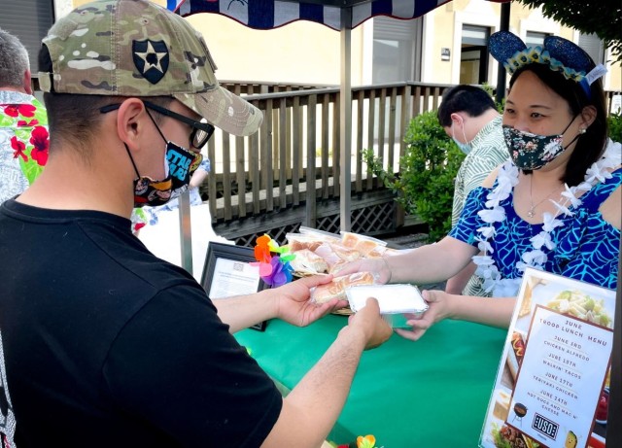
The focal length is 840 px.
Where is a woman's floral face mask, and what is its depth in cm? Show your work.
Pixel: (534, 147)
Edges: (507, 148), (578, 136)
Size in the image = √((578 - 507)² + (148 - 136)²) = 72 px
Real size ≈ 14.0 cm
Distance = focal length × real size / size in the image = 840 × 14.0 / 72 = 163.3 cm
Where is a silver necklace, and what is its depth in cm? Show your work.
Pixel: (531, 197)
Edges: (530, 217), (533, 175)
Size in the image = √((533 - 530)² + (217 - 175)²) = 42 px
Real size ≈ 8.3 cm
Distance = focal length × real size / size in the image = 840 × 8.3 / 42 = 166.0 cm
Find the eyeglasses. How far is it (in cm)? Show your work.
Pixel: (196, 126)
Edges: (102, 107), (212, 133)
Size in the image = √((212 - 102)² + (133 - 107)²) = 113 px
Real size ≈ 17.0 cm
Distance = focal length × real size / size in the image = 840 × 17.0 / 113 = 126.4 cm
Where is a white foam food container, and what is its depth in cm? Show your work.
Pixel: (388, 298)
Edges: (346, 293), (427, 303)
Size in the image = √((427 - 346)² + (303 - 293)²) = 82 px
Real size ≈ 14.3 cm
Distance = focal length × real size / size in the image = 840 × 14.3 / 82 = 146.5 cm
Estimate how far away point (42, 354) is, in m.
1.075
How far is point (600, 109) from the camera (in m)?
1.651
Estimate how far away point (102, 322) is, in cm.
105.3
